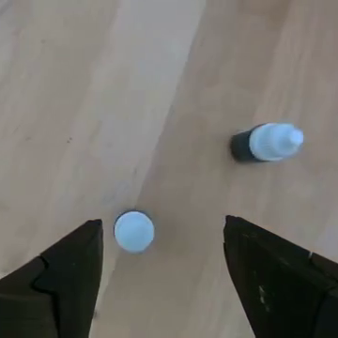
depth of the pale-capped bottle located at (x=133, y=231) = 136 mm
the pale-capped bottle located at (x=133, y=231) physical width = 19 mm
